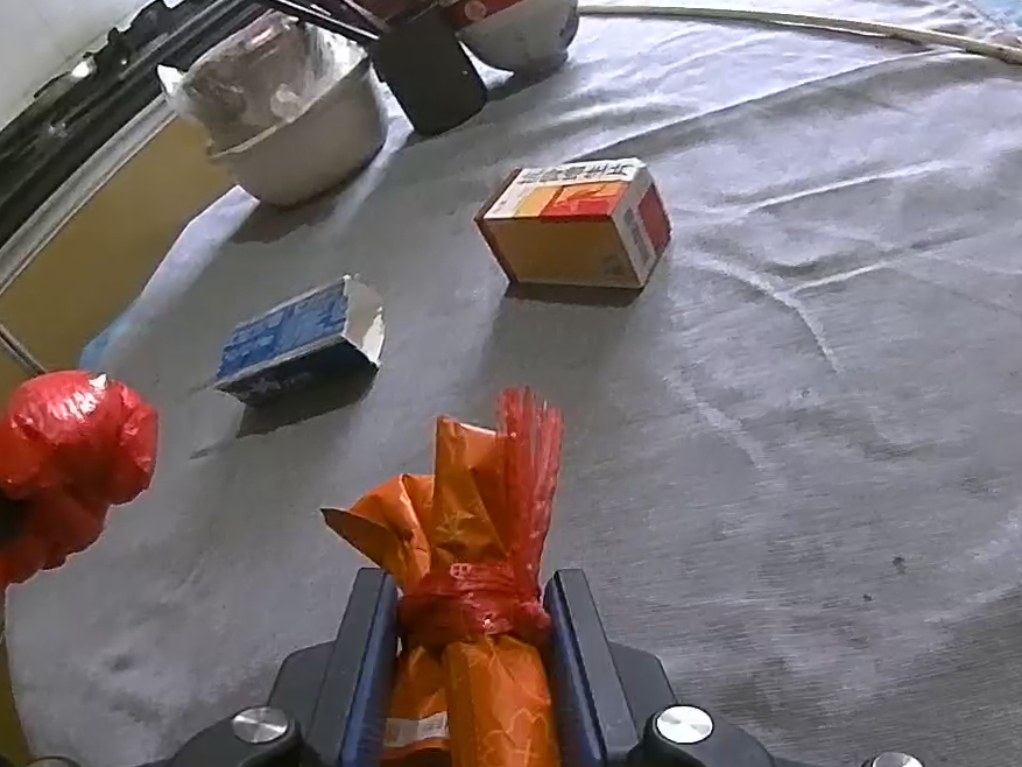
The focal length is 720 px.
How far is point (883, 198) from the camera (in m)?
0.301
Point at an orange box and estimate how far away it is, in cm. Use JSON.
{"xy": [576, 222], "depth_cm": 32.7}
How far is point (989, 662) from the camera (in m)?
0.158
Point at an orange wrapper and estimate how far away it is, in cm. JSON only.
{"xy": [472, 748], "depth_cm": 8.8}
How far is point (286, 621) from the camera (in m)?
0.303
